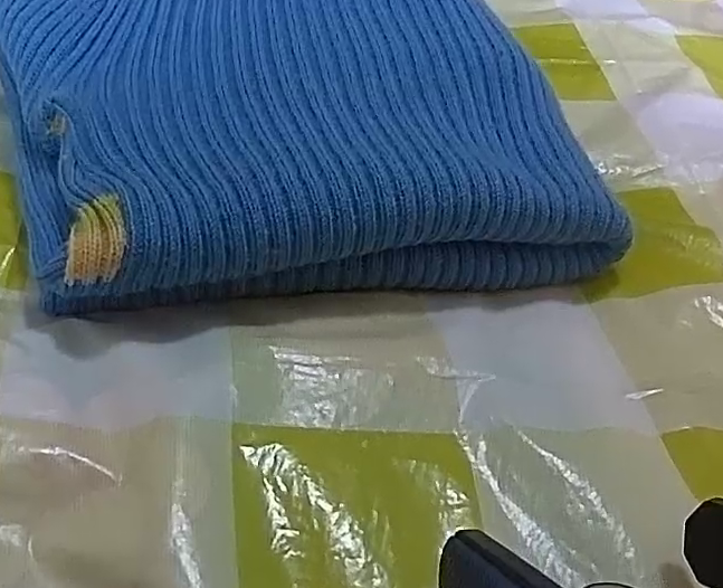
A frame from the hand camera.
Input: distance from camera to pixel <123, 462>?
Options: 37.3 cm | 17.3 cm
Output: 17.3 cm
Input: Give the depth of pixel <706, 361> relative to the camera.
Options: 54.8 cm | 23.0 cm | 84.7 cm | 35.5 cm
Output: 23.0 cm
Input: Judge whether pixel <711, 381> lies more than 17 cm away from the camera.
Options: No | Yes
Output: Yes
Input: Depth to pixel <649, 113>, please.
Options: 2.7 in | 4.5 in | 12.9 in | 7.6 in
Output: 12.9 in
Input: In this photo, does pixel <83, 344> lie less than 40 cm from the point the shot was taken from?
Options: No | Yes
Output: Yes
